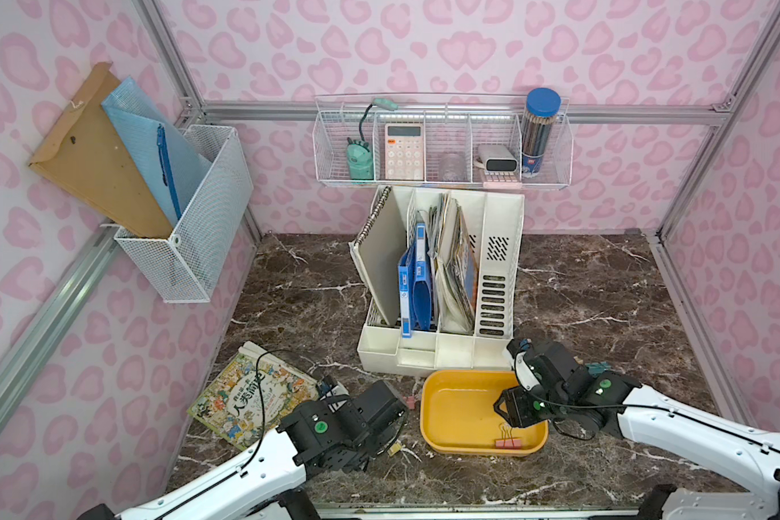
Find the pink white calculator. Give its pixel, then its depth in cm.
(403, 150), 96.8 cm
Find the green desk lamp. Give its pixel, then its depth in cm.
(360, 157), 92.4 cm
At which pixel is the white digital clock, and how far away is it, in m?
(495, 160), 0.901 m
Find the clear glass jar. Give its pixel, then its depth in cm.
(451, 166), 97.2 cm
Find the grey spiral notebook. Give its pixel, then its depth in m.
(377, 245), 0.831 m
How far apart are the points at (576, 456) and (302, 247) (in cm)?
87.0
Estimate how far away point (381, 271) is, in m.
0.887
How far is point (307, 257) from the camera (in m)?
1.184
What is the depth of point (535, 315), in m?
1.055
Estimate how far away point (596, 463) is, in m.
0.832
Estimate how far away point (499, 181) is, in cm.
89.4
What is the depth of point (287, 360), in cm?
98.3
